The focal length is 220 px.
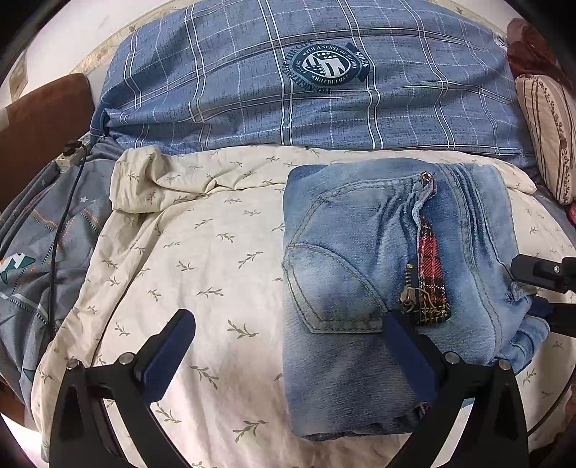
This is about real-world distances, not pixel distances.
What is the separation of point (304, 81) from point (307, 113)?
0.195 ft

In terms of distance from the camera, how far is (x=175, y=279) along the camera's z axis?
205 millimetres

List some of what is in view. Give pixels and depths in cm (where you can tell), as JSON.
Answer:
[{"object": "patterned pillow", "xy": [551, 130]}, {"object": "light blue jeans", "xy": [346, 266], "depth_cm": 11.3}, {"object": "cream leaf-print sheet", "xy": [202, 259], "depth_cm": 22.1}, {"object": "blue plaid duvet", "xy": [288, 90], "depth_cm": 29.7}, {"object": "grey quilt", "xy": [43, 252]}]

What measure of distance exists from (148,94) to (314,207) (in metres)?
0.457

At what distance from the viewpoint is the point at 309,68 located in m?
0.284

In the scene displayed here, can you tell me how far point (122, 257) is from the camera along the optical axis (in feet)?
0.758

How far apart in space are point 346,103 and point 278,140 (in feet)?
0.445

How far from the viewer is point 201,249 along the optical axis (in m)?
0.233

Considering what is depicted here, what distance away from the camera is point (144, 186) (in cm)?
26.4

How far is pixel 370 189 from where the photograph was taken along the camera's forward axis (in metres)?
0.147

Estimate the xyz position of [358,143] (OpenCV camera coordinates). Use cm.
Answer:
(12.0, -17.5, 32.9)

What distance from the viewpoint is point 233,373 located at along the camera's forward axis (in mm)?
137

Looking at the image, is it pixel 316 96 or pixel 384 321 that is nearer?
pixel 384 321

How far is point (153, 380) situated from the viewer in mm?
59

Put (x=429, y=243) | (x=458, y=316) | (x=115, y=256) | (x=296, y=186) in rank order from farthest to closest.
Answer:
(x=115, y=256) > (x=296, y=186) > (x=429, y=243) > (x=458, y=316)

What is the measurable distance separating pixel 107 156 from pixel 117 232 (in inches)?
9.03

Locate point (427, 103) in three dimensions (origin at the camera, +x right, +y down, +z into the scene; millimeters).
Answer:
(268, -275, 288)

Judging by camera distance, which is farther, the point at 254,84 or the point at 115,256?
the point at 254,84
